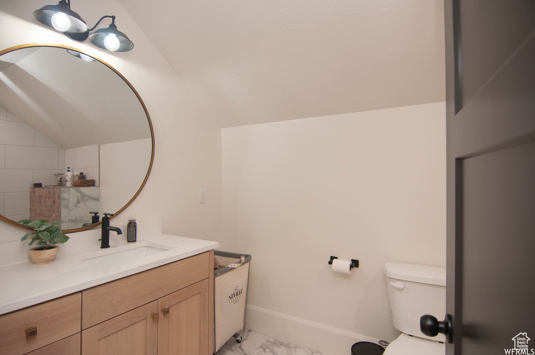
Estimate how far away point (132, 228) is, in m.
1.656
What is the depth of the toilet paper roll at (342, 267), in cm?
185.8
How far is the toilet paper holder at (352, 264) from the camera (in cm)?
190.4
